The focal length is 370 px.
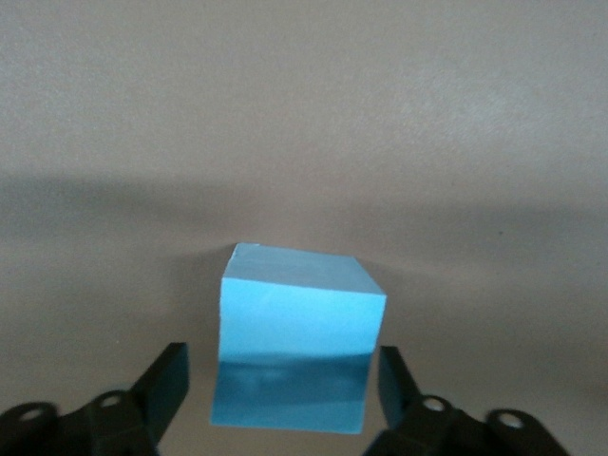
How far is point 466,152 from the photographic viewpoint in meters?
0.184

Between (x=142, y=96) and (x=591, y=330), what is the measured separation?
266mm

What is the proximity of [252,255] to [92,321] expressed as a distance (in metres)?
0.088

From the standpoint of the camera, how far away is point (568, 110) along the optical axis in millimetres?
185

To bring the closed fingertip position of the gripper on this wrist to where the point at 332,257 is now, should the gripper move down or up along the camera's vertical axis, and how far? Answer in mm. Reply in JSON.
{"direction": "up", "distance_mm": 49}

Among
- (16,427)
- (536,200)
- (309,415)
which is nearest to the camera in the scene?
(16,427)

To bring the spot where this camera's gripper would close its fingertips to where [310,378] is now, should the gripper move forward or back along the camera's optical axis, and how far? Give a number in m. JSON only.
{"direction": "back", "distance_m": 0.024}

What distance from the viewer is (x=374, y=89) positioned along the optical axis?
0.172 metres

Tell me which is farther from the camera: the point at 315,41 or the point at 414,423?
the point at 315,41

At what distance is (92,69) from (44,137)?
37 mm

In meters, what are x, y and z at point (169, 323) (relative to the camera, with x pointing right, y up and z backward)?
(-0.068, -0.045, -0.183)

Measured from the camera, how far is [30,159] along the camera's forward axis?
164mm

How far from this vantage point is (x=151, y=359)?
188 millimetres

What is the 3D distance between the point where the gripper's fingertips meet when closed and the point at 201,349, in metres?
0.049

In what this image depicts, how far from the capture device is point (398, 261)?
18.9 cm

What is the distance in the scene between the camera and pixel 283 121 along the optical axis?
0.171 meters

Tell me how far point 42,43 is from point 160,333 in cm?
14.0

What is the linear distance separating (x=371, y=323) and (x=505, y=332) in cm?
10.9

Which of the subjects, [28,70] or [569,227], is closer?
[28,70]

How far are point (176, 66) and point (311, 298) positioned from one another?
0.389 feet

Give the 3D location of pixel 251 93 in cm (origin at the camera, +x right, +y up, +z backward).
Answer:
(-2.5, 6.3, -16.8)

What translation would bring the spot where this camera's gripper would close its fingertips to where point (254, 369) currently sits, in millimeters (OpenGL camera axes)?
(-9, 11, 27)

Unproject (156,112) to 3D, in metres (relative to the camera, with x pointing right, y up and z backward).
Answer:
(-0.068, 0.054, -0.166)

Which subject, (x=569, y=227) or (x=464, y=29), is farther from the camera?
(x=569, y=227)

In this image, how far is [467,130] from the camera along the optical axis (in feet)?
0.598

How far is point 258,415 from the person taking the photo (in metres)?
0.140

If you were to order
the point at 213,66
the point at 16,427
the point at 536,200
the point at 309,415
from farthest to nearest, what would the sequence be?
1. the point at 536,200
2. the point at 213,66
3. the point at 309,415
4. the point at 16,427
